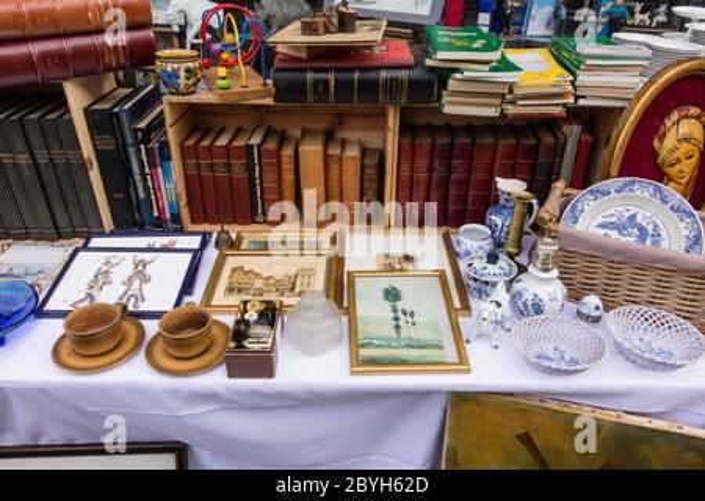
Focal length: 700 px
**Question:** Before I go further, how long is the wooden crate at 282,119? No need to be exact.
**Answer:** close to 2 feet

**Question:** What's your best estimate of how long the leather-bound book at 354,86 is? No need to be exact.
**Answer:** About 1 foot, I think.

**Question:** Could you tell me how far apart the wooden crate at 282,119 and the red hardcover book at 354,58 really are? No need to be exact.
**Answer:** Best guess: 1 foot.

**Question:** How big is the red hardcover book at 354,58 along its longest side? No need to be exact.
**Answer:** I make the red hardcover book at 354,58 about 1 foot.

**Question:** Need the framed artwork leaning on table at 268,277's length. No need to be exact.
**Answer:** It's 1 foot long.

